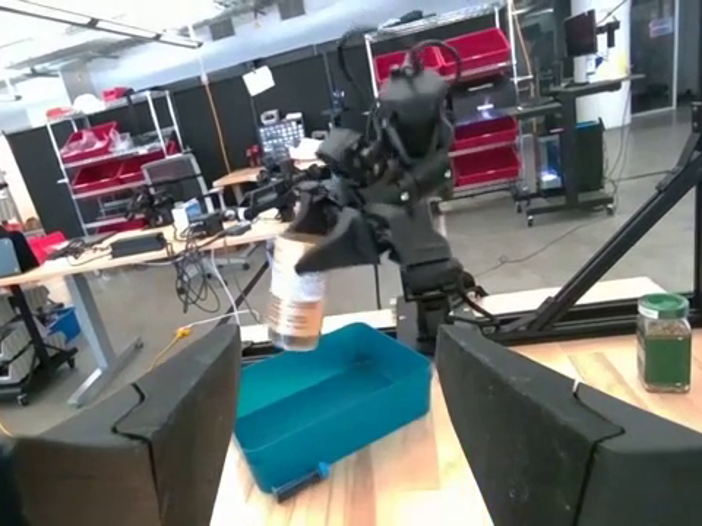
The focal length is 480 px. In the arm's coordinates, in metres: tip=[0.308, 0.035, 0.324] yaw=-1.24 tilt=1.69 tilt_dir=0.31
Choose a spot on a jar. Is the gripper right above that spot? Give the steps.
Jar: pixel (299, 304)
Spot straight below the gripper: below the picture
Error right in the picture ≈ -0.033 m
Error up in the picture ≈ 0.355 m
Picture right, in the arm's axes = (cos(yaw), sin(yaw)) = (cos(-1.24), sin(-1.24)) = (0.325, -0.946)
Picture up, in the arm's axes = (-sin(yaw), cos(yaw)) = (0.946, 0.325)
Move = error right × picture right + error up × picture up = -0.033 × (0.325, -0.946) + 0.355 × (0.946, 0.325) = (0.325, 0.147) m
Goal = tip + move = (0.308, 0.035) + (0.325, 0.147) = (0.633, 0.182) m
Length of the move = √(0.325² + 0.147²) = 0.357 m
Lined up (within 0.02 m)? 0.357 ≥ 0.02, so no
